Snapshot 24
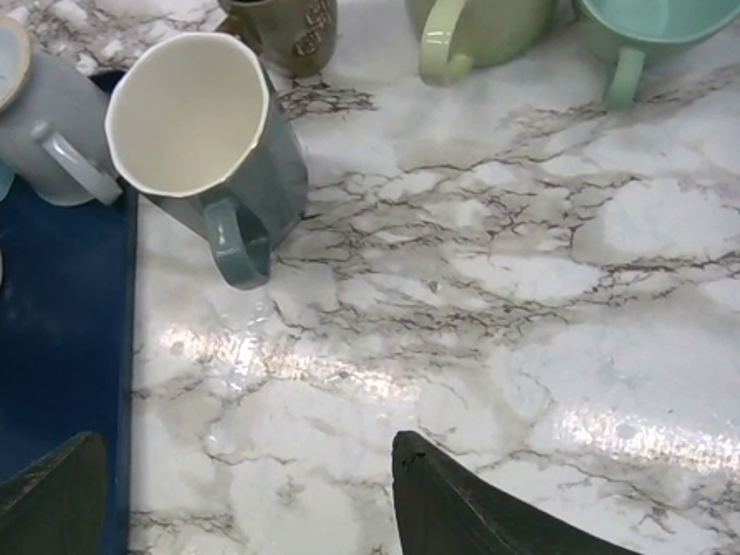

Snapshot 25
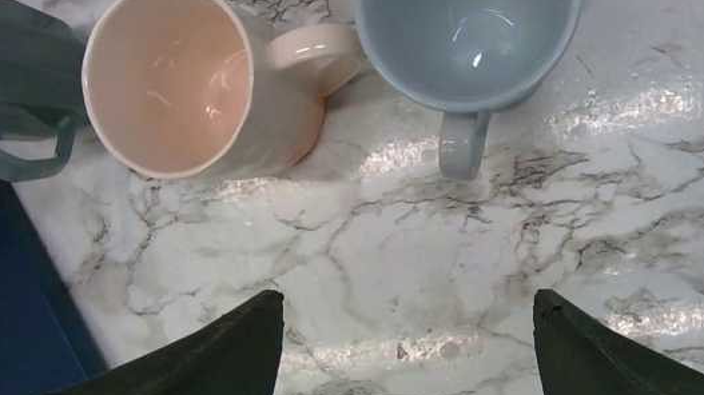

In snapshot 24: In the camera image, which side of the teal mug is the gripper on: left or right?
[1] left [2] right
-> 1
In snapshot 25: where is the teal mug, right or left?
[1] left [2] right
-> 1
